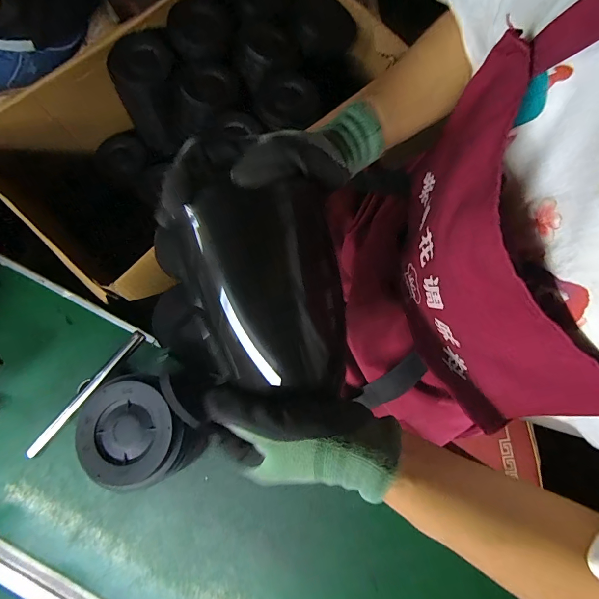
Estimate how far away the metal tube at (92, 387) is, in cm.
47.8
